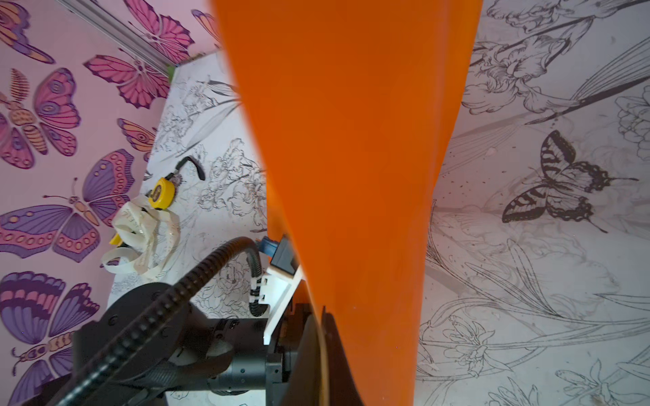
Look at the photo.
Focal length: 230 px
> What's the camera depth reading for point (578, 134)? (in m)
Maybe 0.205 m.
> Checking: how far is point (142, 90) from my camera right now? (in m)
0.620 m, roughly.
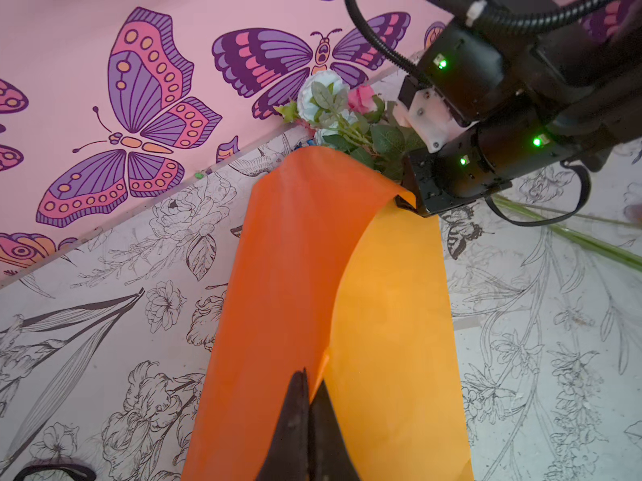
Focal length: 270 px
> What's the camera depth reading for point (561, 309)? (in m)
Maybe 0.319 m.
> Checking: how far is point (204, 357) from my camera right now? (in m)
0.320 m, roughly.
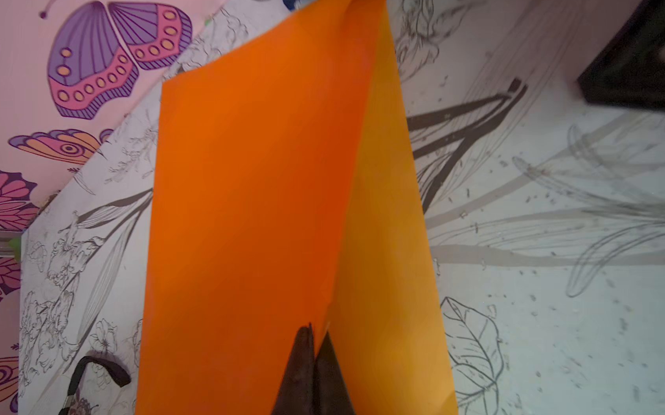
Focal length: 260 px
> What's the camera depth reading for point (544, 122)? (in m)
Maybe 0.158 m.
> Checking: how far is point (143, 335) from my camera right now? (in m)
0.253 m, roughly.
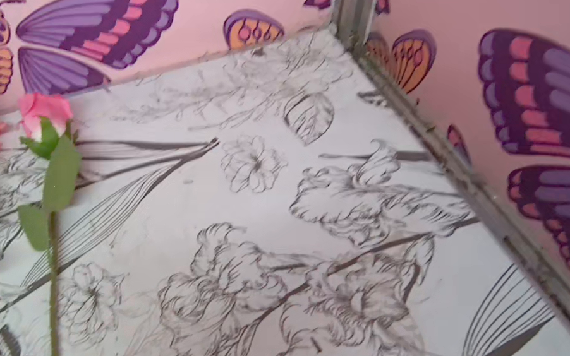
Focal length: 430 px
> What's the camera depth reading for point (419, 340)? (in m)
Maybe 0.298 m.
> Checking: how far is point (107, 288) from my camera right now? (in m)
0.297 m, roughly.
